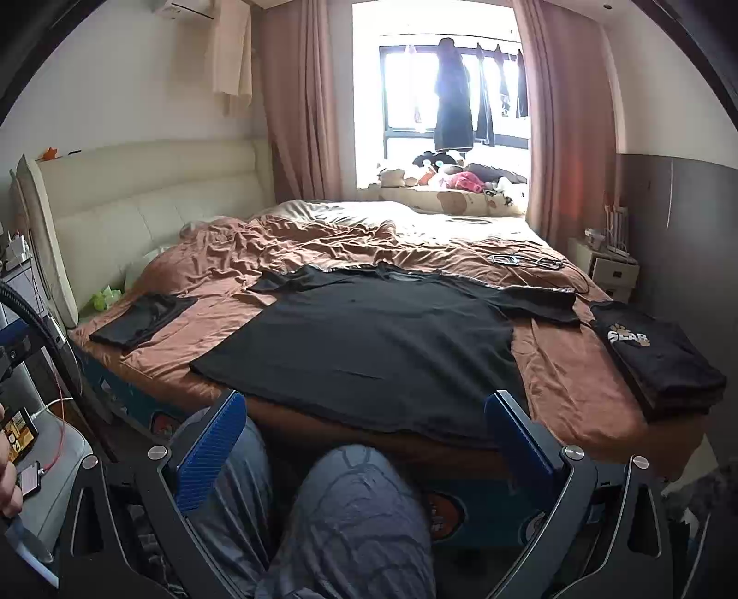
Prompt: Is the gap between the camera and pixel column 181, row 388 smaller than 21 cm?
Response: No.

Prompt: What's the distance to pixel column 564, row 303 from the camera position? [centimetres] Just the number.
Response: 62.0

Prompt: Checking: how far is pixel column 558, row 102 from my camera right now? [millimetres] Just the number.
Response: 1192

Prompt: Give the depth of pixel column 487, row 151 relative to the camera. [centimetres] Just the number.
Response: 200.7

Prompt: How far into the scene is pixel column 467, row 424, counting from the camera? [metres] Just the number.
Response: 0.335

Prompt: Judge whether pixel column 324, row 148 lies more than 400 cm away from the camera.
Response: No.

